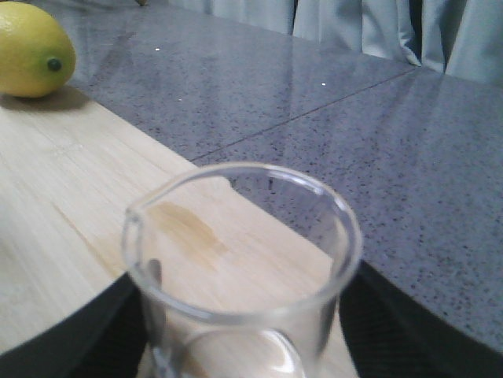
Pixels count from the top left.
Prompt: To grab the lemon near (37,53), do I steer left or right?
Response: Going by the photo, left.

Prompt: Forward distance along the approach axis, fingertips to the lemon near (37,53)?
Response: 6.5 inches forward.

